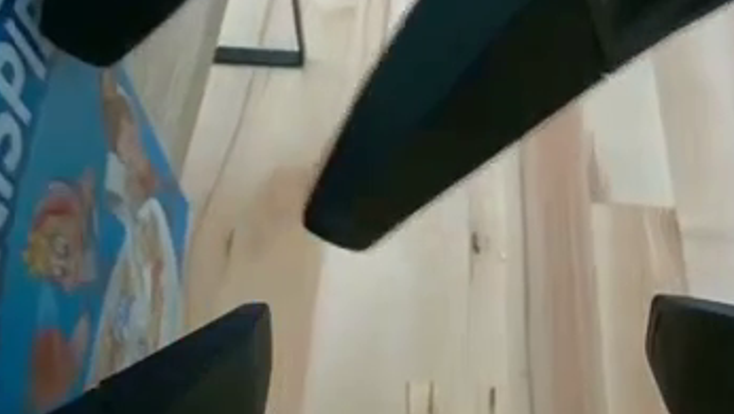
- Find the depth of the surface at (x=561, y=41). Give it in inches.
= 2.5
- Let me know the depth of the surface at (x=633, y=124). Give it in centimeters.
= 37.7
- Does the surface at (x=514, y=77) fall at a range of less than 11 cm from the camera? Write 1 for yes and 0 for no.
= 1
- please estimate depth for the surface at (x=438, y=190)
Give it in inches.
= 2.8
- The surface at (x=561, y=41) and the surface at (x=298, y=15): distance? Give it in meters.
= 0.321
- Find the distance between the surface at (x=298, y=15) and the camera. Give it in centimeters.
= 36.9
